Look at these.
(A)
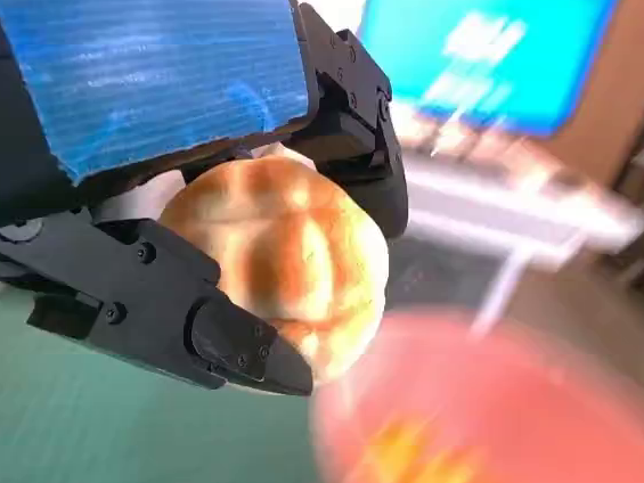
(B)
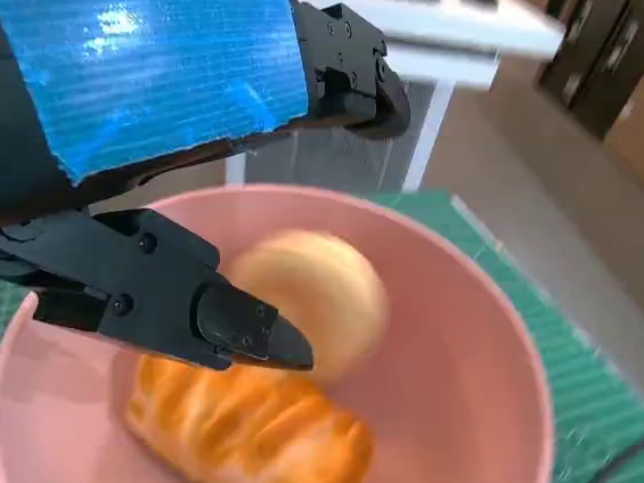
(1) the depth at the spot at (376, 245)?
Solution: I'd estimate 24.5 centimetres.
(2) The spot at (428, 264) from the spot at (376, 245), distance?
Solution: The distance is about 2.9 centimetres.
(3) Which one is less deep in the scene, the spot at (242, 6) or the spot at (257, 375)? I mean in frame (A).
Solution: The spot at (242, 6).
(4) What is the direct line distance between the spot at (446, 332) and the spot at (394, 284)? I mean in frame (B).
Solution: The distance is about 3.7 centimetres.
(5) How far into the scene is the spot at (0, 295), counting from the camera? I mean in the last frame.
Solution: I'd estimate 27.3 centimetres.
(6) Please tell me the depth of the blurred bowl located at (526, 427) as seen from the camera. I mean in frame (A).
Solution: I'd estimate 28.8 centimetres.
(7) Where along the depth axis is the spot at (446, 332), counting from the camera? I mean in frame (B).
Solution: The camera is 22.8 centimetres from the spot at (446, 332).
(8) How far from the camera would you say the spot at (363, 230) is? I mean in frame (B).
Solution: 24.5 centimetres, roughly.
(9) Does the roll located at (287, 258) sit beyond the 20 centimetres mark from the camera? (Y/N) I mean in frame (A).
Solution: N
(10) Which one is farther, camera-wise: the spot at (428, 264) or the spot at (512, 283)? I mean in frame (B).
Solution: The spot at (512, 283) is more distant.
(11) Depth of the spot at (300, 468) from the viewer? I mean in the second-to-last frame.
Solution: Roughly 30.2 centimetres from the viewpoint.
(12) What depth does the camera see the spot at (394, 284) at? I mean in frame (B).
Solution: About 24.6 centimetres.
